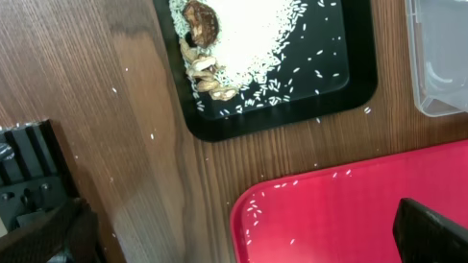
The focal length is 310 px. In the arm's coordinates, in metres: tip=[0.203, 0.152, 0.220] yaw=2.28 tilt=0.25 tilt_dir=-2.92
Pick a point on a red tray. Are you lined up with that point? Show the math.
Red tray: pixel (312, 219)
Going straight down, the gripper lands at: (218, 84)
Error right in the picture ≈ 0.112 m
Error up in the picture ≈ -0.169 m
Picture right, in the arm's axes = (cos(yaw), sin(yaw)) = (cos(2.28), sin(2.28)) = (-0.651, 0.759)
Picture up, in the arm's axes = (-sin(yaw), cos(yaw)) = (-0.759, -0.651)
Move = error right × picture right + error up × picture up = 0.112 × (-0.651, 0.759) + (-0.169) × (-0.759, -0.651) = (0.055, 0.195) m
New position = tip + move = (0.203, 0.152) + (0.055, 0.195) = (0.258, 0.347) m
Length of the move = √(0.055² + 0.195²) = 0.203 m
Lined up (within 0.02 m)? 0.203 ≥ 0.02, so no
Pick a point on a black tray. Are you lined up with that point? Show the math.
Black tray: pixel (346, 90)
Going straight down, the gripper lands at: (218, 84)
Error right in the picture ≈ 0.139 m
Error up in the picture ≈ -0.009 m
Picture right, in the arm's axes = (cos(yaw), sin(yaw)) = (cos(2.28), sin(2.28)) = (-0.651, 0.759)
Picture up, in the arm's axes = (-sin(yaw), cos(yaw)) = (-0.759, -0.651)
Move = error right × picture right + error up × picture up = 0.139 × (-0.651, 0.759) + (-0.009) × (-0.759, -0.651) = (-0.084, 0.111) m
New position = tip + move = (0.203, 0.152) + (-0.084, 0.111) = (0.119, 0.263) m
Length of the move = √((-0.084)² + 0.111²) = 0.139 m
Lined up (within 0.02 m)? 0.139 ≥ 0.02, so no
